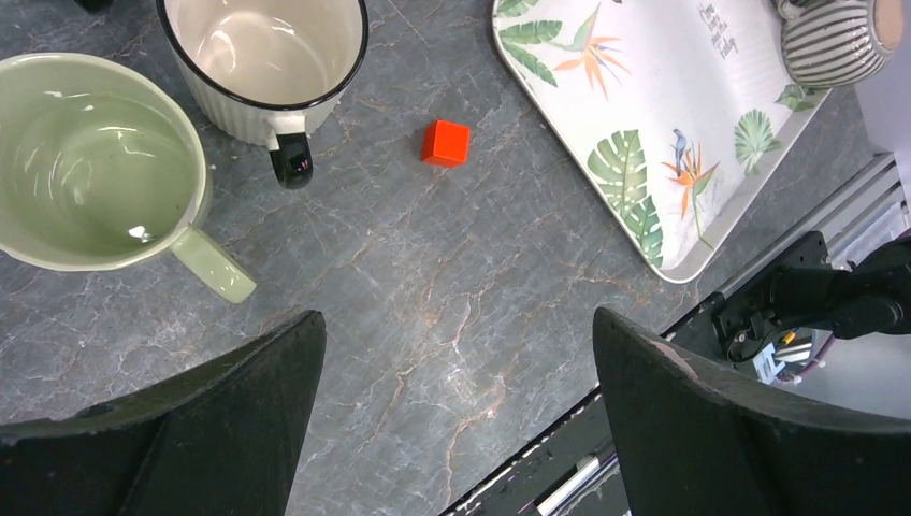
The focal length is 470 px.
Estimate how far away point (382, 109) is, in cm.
32.5
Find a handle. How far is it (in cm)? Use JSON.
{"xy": [203, 257], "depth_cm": 21.2}
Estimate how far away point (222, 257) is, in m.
0.216
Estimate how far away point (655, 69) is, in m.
0.423
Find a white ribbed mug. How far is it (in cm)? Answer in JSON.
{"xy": [842, 32], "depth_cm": 45.1}
